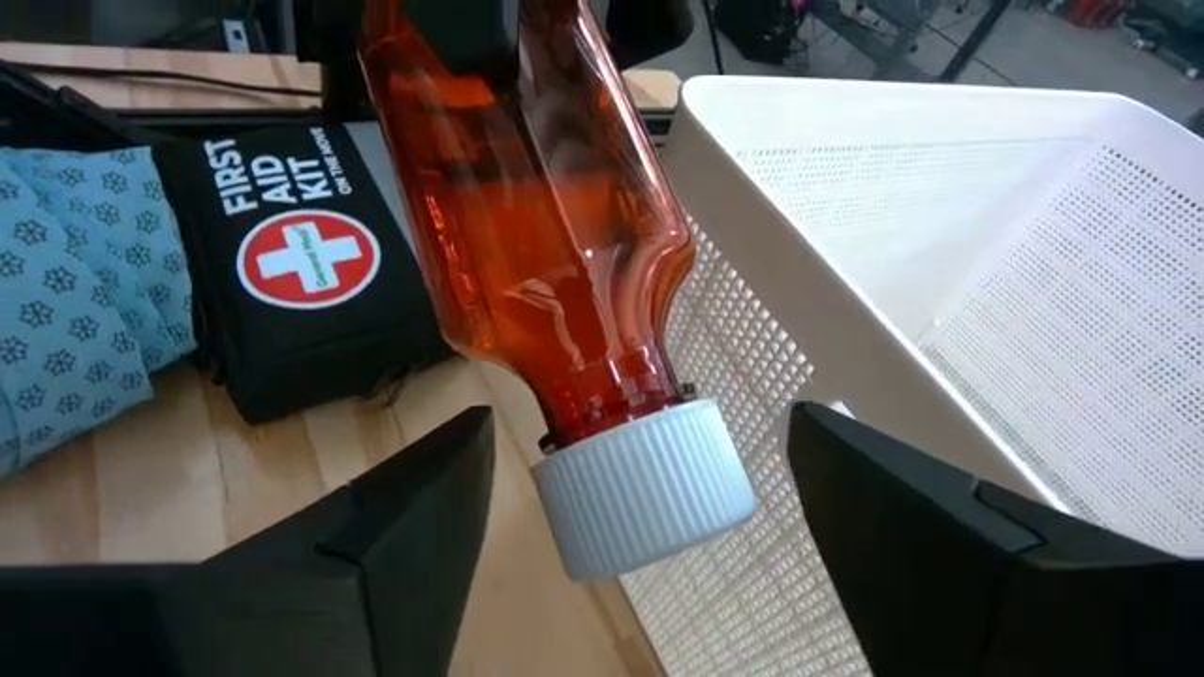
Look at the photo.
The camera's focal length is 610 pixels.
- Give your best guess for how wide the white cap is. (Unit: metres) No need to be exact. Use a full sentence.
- For the white cap, the width is 0.02 metres.
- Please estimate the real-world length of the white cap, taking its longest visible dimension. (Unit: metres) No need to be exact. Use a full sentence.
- In real life, the white cap is about 0.03 metres long.
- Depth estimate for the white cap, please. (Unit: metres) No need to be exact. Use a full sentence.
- The camera's distance to the white cap comes out to 0.08 metres.
